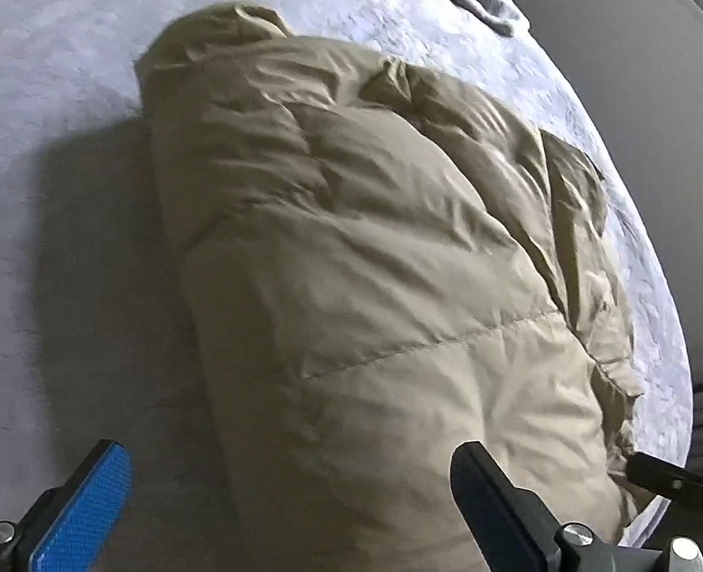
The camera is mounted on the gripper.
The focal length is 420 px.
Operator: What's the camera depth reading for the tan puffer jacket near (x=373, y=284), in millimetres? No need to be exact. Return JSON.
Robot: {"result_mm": 162}
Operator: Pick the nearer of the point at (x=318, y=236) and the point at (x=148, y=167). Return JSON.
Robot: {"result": "point at (x=318, y=236)"}
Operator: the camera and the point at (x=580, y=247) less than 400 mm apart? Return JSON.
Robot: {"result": true}
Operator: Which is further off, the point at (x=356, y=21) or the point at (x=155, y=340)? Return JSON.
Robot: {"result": "point at (x=356, y=21)"}
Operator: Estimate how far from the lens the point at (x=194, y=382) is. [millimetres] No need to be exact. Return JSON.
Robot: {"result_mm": 232}
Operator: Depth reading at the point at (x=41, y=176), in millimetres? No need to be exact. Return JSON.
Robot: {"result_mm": 237}
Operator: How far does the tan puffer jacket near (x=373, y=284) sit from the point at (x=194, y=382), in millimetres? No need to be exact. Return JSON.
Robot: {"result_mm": 134}
